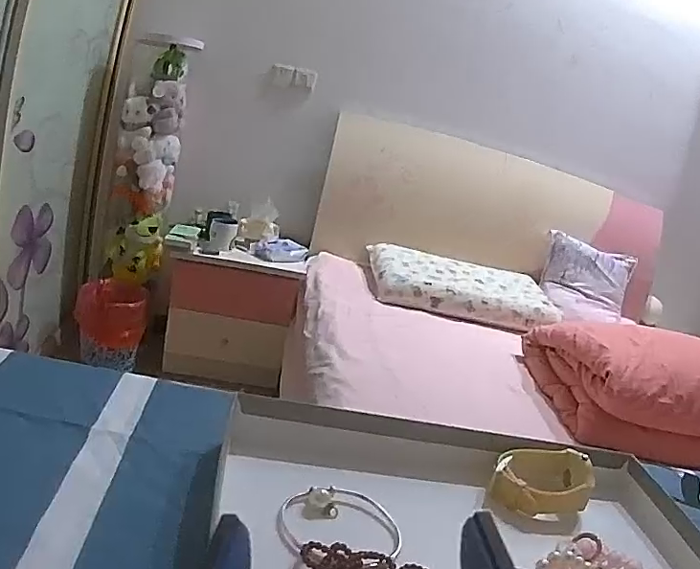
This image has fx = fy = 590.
What's the length of the vector from the pink bed seen at column 456, row 356 to the tray seen at column 695, row 557?
(a) 4.94 metres
(b) 3.13 metres
(c) 1.26 metres
(d) 1.98 metres
c
Distance of the tray seen at column 695, row 557 from camera < 0.2 metres?
(a) No
(b) Yes
a
Could you estimate how far the pink bed seen at column 456, row 356 is from the camera?
(a) 1.58 metres
(b) 3.25 metres
a
Depth to the point at column 276, row 378, please.
(a) 3.61 metres
(b) 2.07 metres
(c) 6.30 metres
b
In terms of distance from the camera, does the point at column 615, row 427 exceed the point at column 547, row 399?
(a) Yes
(b) No
b
